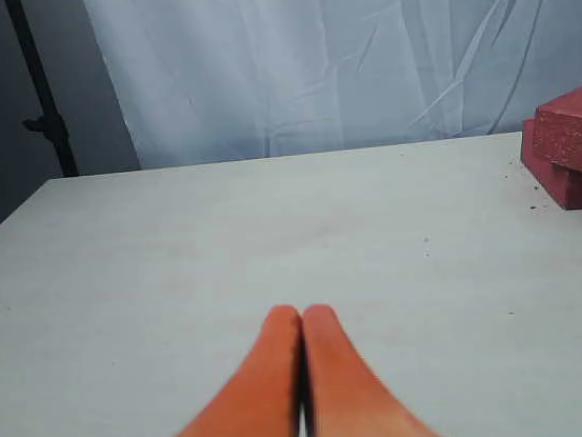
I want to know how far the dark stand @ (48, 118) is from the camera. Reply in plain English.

The depth is 30.8 inches.

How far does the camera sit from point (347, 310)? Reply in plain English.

About 16.6 inches.

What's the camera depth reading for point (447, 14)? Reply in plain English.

24.6 inches, roughly.

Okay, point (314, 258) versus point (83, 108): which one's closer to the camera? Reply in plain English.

Point (314, 258) sits closer.

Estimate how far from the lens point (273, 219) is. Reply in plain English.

It's 22.4 inches away.

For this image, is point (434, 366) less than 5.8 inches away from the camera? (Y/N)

N

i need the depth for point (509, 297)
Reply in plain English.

Looks like 16.1 inches.

